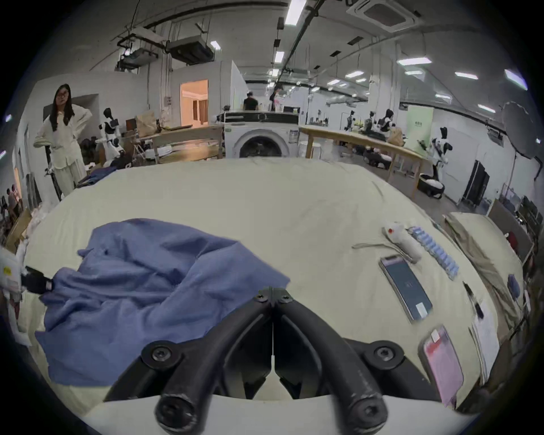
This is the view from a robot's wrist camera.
Q: Which is closer to the camera if you compare point [229, 89] and point [195, 304]? Return JSON.
A: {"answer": "point [195, 304]"}
Q: In this image, which is closer: point [401, 302] or point [212, 113]? Return JSON.
A: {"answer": "point [401, 302]"}
Q: Between point [153, 158] and point [358, 185], what's closest to the camera? Return JSON.
A: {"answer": "point [358, 185]"}
Q: How far back from the lens is point [393, 329]? Use centimetres. Round it. Return JSON.
A: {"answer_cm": 16}
